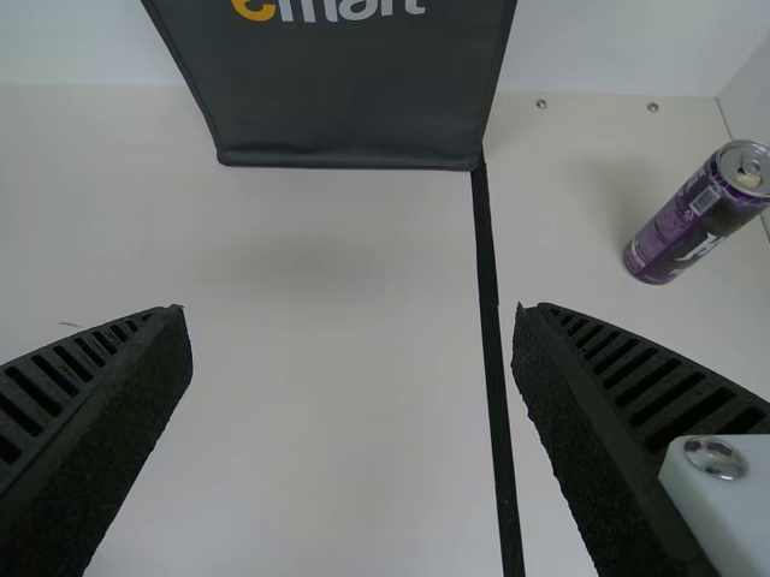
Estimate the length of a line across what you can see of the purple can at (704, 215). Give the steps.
Physical size ≈ 5.6 cm
Edge pixels: (681, 186), (723, 239)
Apparent size = √((723 - 681)² + (239 - 186)²) = 68 px
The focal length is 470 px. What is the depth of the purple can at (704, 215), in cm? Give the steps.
Depth = focal length × physical size / apparent size = 470 × 5.6 / 68 = 38.7 cm
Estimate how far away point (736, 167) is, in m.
0.36
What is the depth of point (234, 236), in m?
0.50
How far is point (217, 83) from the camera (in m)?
0.44
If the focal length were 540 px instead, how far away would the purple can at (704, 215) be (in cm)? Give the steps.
Depth = focal length × physical size / apparent size = 540 × 5.6 / 68 = 44.5 cm
